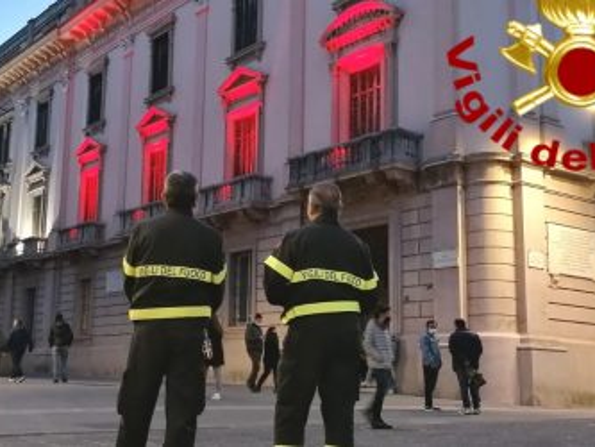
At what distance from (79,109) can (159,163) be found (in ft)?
19.9

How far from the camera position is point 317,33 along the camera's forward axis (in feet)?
74.4

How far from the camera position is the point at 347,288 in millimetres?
5023

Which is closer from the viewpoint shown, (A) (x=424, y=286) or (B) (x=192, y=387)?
(B) (x=192, y=387)

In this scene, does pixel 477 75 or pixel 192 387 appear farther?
pixel 477 75

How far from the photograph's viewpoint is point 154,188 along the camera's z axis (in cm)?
2768

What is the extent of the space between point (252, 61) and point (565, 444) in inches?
678

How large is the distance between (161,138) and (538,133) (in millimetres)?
12444

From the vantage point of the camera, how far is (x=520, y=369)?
17732 millimetres

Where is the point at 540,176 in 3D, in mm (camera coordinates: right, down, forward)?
(4864, -953, 19043)

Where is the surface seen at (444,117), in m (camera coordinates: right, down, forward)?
(2.96, -2.16, 19.06)

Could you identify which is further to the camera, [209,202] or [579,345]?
[209,202]

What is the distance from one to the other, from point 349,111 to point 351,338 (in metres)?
17.0

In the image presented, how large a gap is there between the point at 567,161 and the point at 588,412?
17.8 ft

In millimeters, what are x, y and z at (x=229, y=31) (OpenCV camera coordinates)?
(-1890, -5336, 25587)

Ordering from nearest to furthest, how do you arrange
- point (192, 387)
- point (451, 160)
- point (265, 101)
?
point (192, 387) → point (451, 160) → point (265, 101)

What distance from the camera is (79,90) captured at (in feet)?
107

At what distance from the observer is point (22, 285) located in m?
33.9

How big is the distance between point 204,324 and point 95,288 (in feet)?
82.6

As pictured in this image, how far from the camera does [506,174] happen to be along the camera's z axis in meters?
18.7

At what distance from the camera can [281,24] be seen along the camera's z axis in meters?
23.6

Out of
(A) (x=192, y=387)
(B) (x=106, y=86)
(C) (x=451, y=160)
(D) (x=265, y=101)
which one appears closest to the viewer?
(A) (x=192, y=387)

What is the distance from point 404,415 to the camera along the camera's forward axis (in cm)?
1310
